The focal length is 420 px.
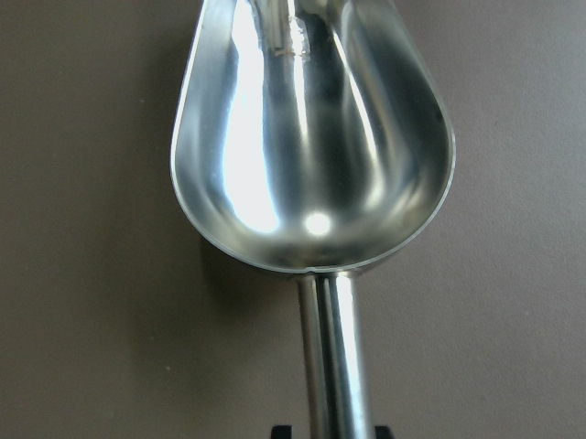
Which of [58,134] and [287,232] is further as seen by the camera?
[58,134]

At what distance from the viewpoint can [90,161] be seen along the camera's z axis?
187mm

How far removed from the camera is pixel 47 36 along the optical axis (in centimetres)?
20.0

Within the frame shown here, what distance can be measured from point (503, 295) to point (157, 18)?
0.649 ft

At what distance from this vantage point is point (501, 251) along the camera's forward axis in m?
0.175

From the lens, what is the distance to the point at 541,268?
173mm

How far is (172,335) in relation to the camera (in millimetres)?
171

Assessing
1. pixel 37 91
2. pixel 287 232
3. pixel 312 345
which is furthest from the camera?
pixel 37 91

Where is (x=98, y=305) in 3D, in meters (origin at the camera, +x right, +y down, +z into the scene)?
(-0.081, 0.036, 0.175)

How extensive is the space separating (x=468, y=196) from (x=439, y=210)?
0.045ft

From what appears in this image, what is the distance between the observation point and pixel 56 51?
198 mm

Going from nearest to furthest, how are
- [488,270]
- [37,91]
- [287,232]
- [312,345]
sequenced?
[312,345] < [287,232] < [488,270] < [37,91]

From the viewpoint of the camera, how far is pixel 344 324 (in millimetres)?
123

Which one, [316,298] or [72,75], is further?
[72,75]

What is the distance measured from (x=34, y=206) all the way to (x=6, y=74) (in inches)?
2.63

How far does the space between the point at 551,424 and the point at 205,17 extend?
0.205 m

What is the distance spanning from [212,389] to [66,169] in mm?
114

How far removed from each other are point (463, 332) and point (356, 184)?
0.074 meters

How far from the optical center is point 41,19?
0.663 ft

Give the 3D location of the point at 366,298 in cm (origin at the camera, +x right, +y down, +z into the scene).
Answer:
(3.0, 3.3, 17.3)

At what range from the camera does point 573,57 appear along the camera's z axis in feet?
0.627

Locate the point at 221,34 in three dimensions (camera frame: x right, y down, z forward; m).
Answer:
(-0.029, -0.072, 0.166)

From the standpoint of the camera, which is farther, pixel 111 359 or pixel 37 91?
pixel 37 91
